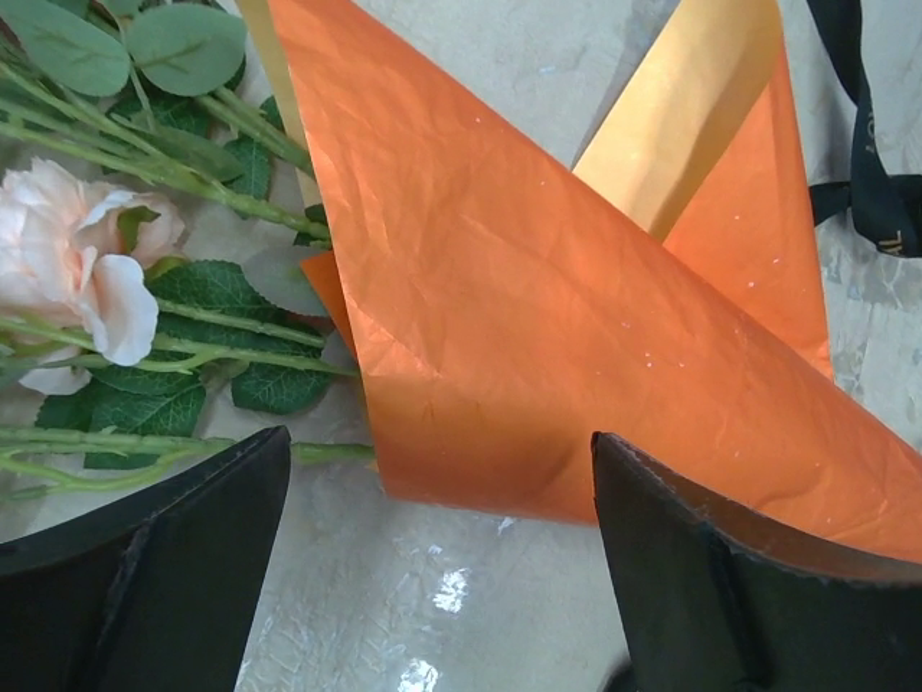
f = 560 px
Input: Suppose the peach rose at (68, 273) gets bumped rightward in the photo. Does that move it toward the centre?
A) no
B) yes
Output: B
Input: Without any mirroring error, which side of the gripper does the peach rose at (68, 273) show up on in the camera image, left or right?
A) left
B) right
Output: A
